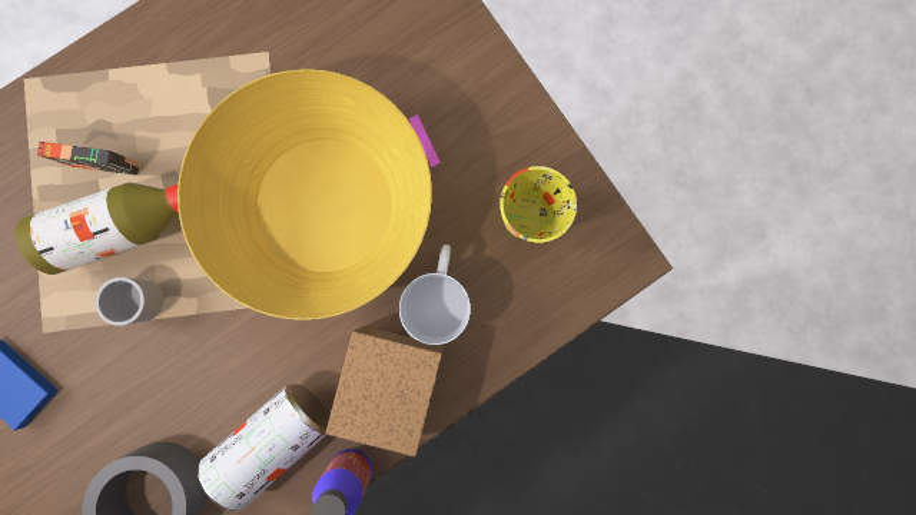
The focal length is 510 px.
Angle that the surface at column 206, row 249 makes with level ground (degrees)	66
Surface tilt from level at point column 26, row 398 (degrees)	0
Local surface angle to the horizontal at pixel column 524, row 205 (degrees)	1
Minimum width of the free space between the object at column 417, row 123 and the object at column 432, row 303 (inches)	4
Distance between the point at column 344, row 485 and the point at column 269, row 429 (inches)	4
